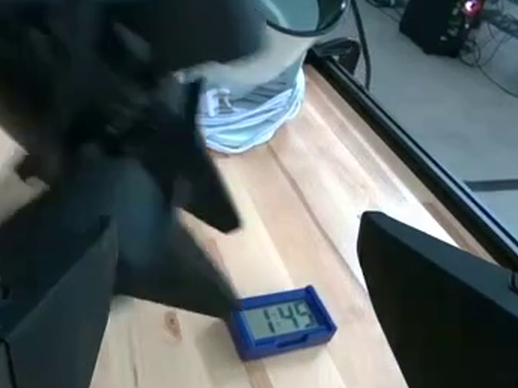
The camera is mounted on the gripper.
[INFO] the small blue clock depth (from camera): 303 millimeters
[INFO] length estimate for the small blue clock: 63 millimeters
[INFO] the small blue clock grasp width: 35 millimeters
